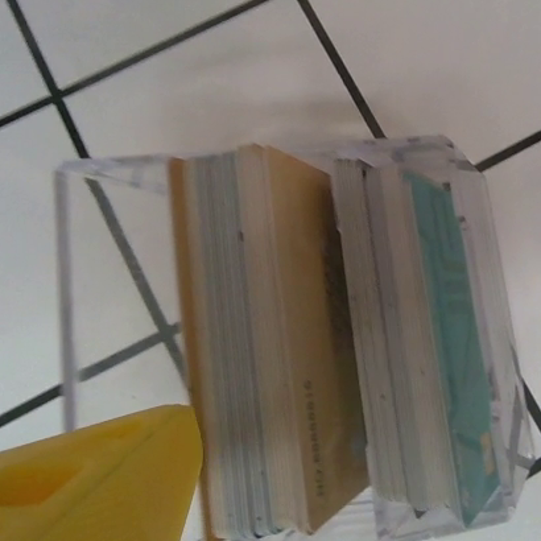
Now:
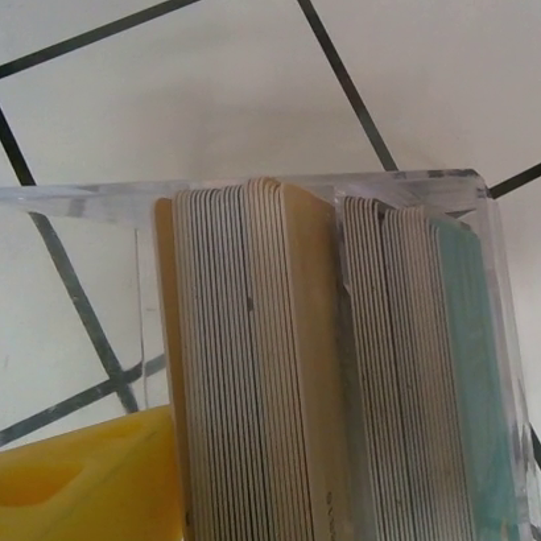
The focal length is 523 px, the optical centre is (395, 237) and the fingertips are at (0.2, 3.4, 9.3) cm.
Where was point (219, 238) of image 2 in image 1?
[218, 192]
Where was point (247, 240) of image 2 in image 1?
[238, 193]
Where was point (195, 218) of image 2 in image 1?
[200, 177]
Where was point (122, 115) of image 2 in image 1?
[163, 117]
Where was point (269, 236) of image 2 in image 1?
[256, 190]
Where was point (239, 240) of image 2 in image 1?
[232, 194]
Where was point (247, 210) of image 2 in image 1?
[238, 170]
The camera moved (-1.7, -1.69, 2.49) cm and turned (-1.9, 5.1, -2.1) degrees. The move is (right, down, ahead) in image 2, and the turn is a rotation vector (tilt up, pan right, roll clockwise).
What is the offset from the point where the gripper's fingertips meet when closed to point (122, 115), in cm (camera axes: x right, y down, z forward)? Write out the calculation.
In image 1: (163, 117)
Lens distortion: small
Without the rotation = (163, 117) rotated by (1.9, -5.1, 2.1) degrees = (108, 83)
Shift in y = 83 − 115 = -32 px
Pixels from centre = 83 − 237 = -154 px
Depth = (focal length × move down − pixels from centre × move ahead) ÷ shift = (523 × (-1.69) − (-154) × 2.49) ÷ (-32) = (-883.87 − (-383.46)) ÷ (-32) = -500.41 ÷ (-32) = 15.6 cm
Right of the camera = (x − centre x) × depth ÷ focal length = (122 − 395) × 15.6 ÷ 523 = -8.1 cm
Down from the camera = (y − centre y) × depth ÷ focal length = (115 − 237) × 15.6 ÷ 523 = -3.6 cm
Offset = (right, down, depth) − fingertips = (-8.1, -3.6, 15.6) − (0.2, 3.4, 9.3) = (-8.3, -7.0, 6.3) cm
Is that point where the fingertips would close? no
